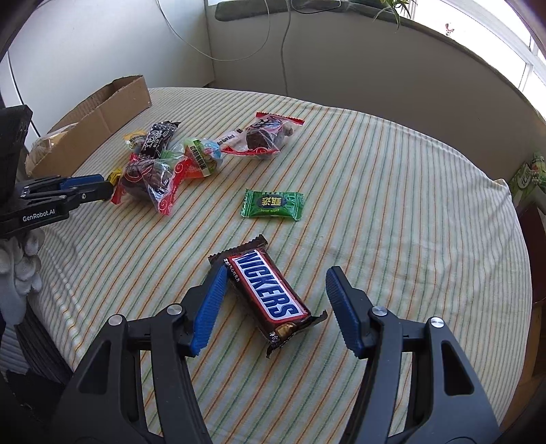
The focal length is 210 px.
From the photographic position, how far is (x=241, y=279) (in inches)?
4.52

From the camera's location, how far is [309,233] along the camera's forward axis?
15.1 cm

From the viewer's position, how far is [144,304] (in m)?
0.119

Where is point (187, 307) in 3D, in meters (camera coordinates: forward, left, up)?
(0.076, 0.036, -0.039)

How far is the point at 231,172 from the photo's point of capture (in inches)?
7.52

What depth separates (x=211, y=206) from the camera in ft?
0.555

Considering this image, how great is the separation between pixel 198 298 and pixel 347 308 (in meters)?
0.064

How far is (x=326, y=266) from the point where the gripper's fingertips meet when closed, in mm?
35

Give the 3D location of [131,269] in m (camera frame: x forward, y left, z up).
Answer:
(0.134, 0.113, -0.043)

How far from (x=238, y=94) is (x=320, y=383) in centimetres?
35.6

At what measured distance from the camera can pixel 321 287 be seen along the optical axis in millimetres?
129

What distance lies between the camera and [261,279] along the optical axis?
114 millimetres

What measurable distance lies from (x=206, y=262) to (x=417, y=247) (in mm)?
163

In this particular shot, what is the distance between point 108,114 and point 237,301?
1.098 feet

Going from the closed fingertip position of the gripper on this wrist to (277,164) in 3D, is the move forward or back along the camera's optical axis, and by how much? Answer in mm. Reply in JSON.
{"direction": "forward", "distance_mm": 66}

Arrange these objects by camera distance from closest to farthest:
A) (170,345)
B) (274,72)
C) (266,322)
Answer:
1. (170,345)
2. (266,322)
3. (274,72)

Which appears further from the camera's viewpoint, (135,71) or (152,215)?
(135,71)

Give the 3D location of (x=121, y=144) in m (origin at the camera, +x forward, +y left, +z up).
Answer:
(0.235, 0.223, 0.103)

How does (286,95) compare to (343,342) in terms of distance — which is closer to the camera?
(343,342)

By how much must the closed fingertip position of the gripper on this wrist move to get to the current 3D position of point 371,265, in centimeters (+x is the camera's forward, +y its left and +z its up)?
(0.5, -6.8, 0.1)

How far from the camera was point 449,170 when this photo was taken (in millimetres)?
187

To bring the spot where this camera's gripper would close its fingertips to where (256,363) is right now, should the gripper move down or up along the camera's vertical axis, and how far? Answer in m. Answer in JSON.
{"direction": "down", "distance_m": 0.050}

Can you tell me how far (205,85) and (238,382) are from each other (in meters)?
0.853

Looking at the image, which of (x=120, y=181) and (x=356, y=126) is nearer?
(x=120, y=181)

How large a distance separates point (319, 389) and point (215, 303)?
3.18 inches

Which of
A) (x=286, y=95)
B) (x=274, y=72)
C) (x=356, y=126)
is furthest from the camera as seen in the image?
(x=286, y=95)

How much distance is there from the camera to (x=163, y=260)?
140 millimetres
